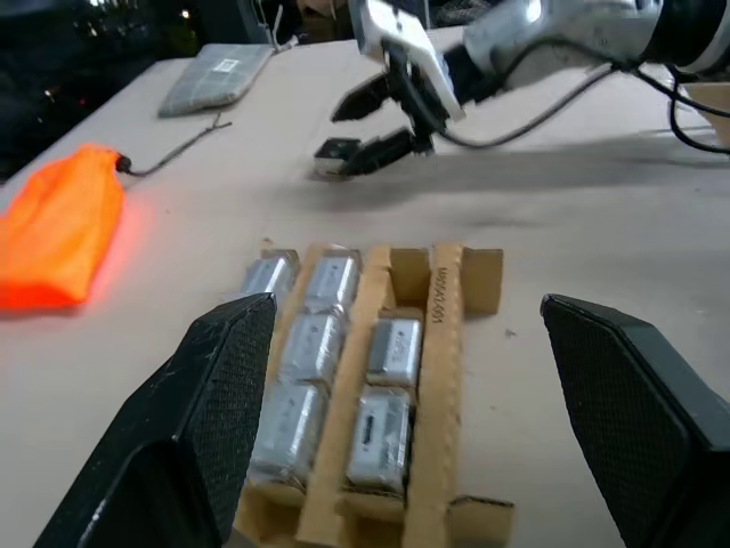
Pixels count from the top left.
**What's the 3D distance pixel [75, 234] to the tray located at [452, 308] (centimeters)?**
33.4 cm

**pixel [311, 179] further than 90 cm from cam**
no

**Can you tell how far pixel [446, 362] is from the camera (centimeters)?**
22.7 cm

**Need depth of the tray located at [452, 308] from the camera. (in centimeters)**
25.0 cm

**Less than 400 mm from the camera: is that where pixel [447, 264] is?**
yes

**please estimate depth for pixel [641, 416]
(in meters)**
0.068 m

